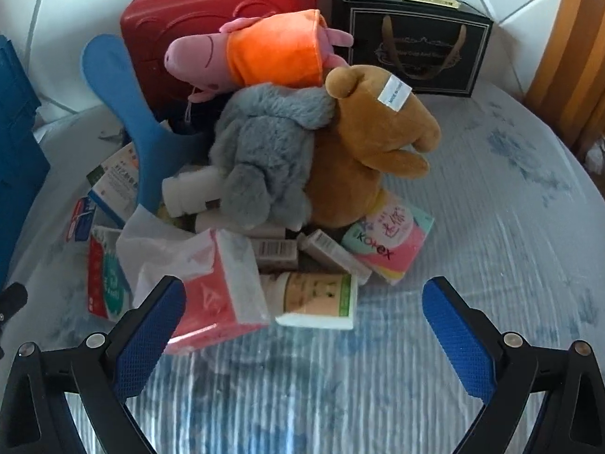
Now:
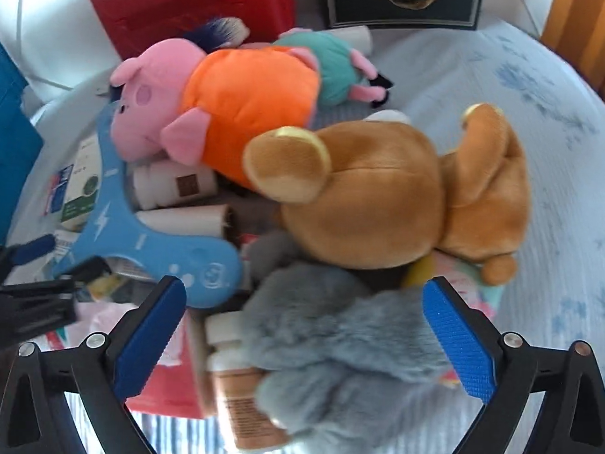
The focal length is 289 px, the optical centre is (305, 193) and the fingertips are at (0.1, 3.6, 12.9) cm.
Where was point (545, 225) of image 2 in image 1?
[523, 272]
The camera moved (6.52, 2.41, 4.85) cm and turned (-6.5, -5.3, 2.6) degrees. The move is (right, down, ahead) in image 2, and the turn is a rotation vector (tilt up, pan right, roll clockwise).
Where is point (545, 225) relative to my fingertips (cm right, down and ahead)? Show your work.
Match in image 1: (523, 272)
Lens distortion: too large to triangulate
Depth by eye: about 21.3 cm
Right of the camera: about 24.0 cm
Down from the camera: about 3.1 cm
From the fingertips = (right, down, depth) - fingertips = (24.0, 3.1, 21.3) - (0.1, 3.6, 12.9) = (23.9, -0.5, 8.4) cm
Would the fingertips close on that exact spot? no
